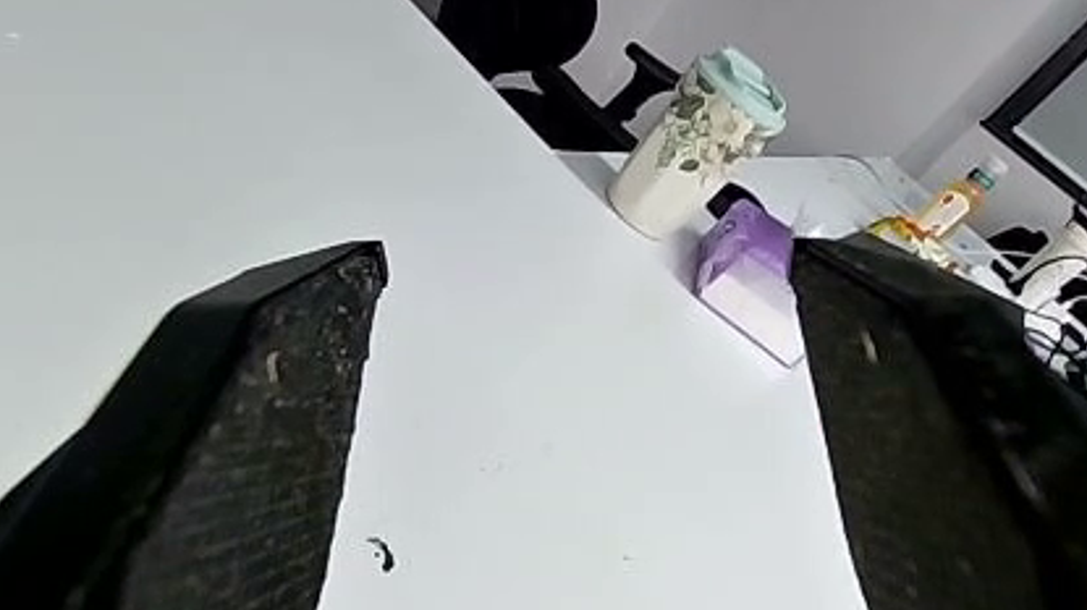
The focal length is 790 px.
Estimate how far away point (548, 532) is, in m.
0.329
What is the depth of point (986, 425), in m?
0.060
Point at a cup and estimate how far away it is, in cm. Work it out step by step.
Location: (724, 116)
Endpoints: (620, 214), (762, 71)
Span in the image = √((762 - 620)² + (214 - 71)²) = 202 px
True span ≈ 15.5 cm
Depth = focal length · true span / span in the image = 790 · 15.5 / 202 = 60.6 cm
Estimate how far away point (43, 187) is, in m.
0.305
